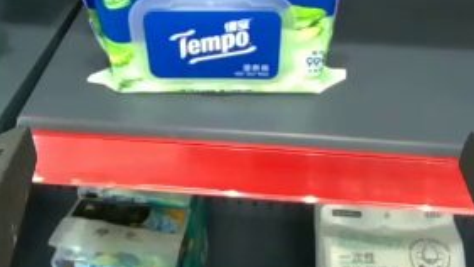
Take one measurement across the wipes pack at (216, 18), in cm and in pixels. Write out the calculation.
Real span ≈ 17.2 cm
Endpoints: (90, 20), (335, 18)
Span in pixels = √((335 − 90)² + (20 − 18)²) = 245 px
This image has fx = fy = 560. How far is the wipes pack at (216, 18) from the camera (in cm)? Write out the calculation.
Depth = focal length × real span / span in pixels = 560 × 17.2 / 245 = 39.3 cm
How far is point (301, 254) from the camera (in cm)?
79.2
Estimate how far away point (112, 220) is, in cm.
60.6
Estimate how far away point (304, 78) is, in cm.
41.2
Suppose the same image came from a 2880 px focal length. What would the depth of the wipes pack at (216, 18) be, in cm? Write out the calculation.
Depth = focal length × real span / span in pixels = 2880 × 17.2 / 245 = 202.2 cm
